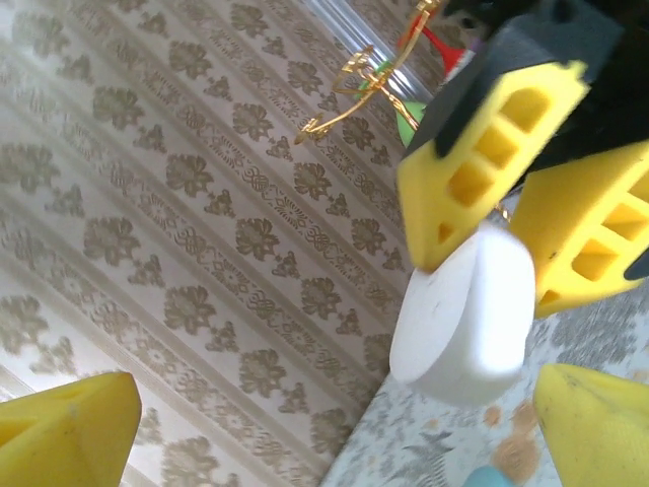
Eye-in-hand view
range delta the spot at pixel (372, 417) minus the spot at pixel (470, 219) (metres)	0.45
depth reading for the case at (466, 315) (metres)	0.10
less depth (the spot at pixel (9, 316) vs the spot at pixel (535, 218))	spot at pixel (535, 218)
the spot at pixel (485, 53) depth value (metres)	0.10
depth at the spot at pixel (336, 189) (metres)	0.68
